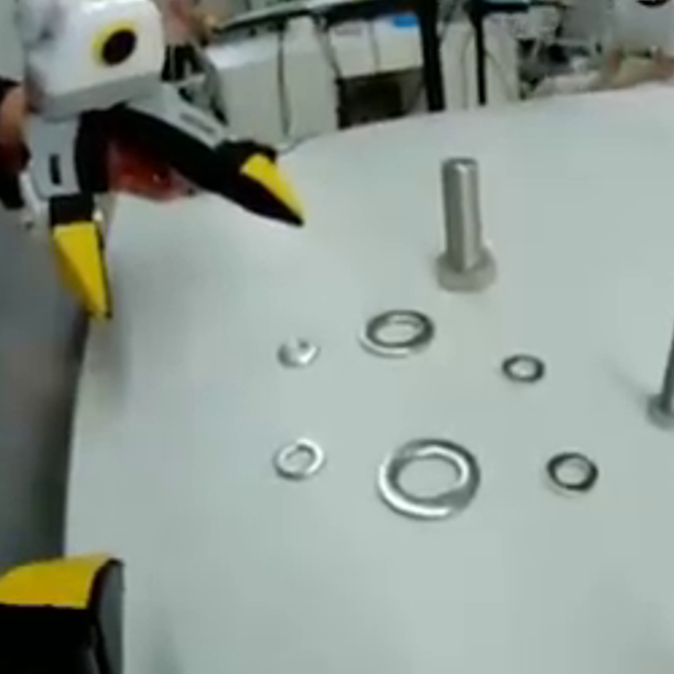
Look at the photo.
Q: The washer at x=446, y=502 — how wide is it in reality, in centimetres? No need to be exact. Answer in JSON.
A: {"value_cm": 4}
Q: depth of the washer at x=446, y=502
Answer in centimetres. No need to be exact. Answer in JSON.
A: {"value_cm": 19}
